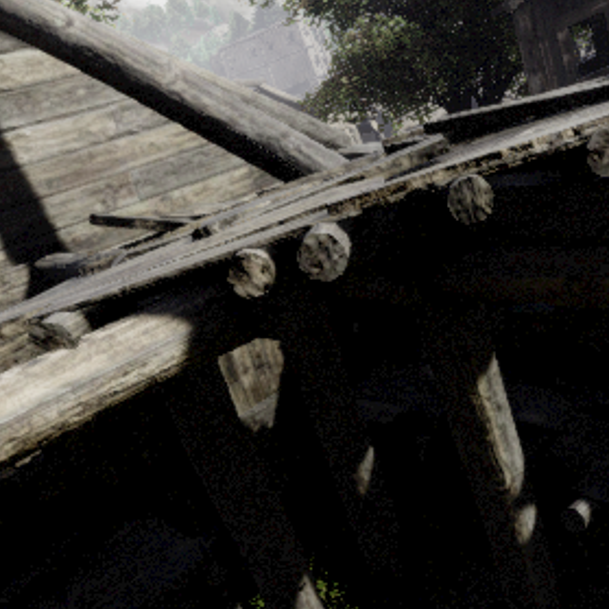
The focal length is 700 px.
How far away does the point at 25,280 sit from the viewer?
793 cm

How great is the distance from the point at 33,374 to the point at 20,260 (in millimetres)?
4726

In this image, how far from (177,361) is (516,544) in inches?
159

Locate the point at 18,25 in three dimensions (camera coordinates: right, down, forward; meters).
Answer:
(-2.38, -2.40, 6.81)

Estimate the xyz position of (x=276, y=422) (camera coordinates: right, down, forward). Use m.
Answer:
(-0.31, 1.72, 10.18)

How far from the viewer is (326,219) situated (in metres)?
3.62

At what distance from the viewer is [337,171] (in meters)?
5.51

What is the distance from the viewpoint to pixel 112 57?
21.7 ft

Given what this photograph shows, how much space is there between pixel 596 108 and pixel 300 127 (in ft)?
18.9

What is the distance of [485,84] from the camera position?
2268cm

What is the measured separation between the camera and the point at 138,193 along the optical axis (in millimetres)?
8611

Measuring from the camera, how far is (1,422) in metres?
3.50

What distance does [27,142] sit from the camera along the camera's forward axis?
8.01 m

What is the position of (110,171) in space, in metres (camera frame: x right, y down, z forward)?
(-2.05, -1.45, 8.45)

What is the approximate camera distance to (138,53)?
21.7 ft
